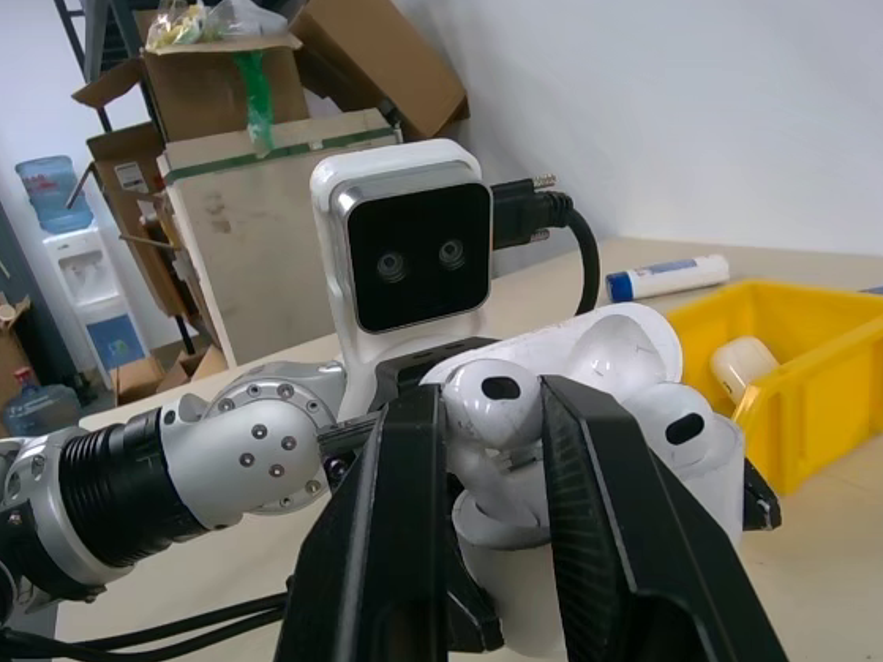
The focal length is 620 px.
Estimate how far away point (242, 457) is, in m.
0.258
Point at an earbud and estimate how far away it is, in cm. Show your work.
Location: (673, 413)
Edge pixels: (654, 385), (700, 458)
Size in pixels = sqrt((700 - 654)**2 + (458 - 385)**2) = 86 px
Physical size ~ 1.5 cm
Depth = focal length * physical size / size in pixels = 620 * 1.5 / 86 = 10.8 cm
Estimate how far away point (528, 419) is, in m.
0.097
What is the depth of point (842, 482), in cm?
35.3
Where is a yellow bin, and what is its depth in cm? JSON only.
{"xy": [841, 345], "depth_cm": 33.9}
